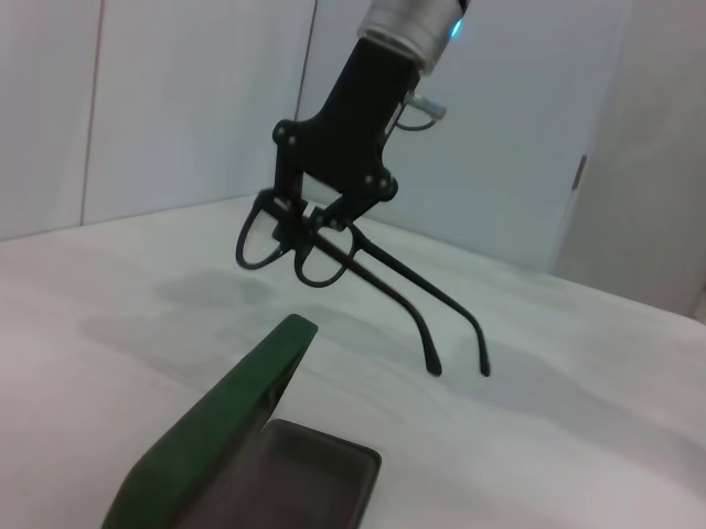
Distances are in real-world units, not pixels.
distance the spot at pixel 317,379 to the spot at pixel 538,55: 22.0 inches
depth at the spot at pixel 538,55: 32.4 inches
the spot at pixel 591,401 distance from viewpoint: 20.4 inches
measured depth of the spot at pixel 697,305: 73.9 inches
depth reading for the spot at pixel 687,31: 68.9 inches
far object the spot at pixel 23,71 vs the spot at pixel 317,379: the spot at pixel 23,71
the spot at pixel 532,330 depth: 25.4 inches
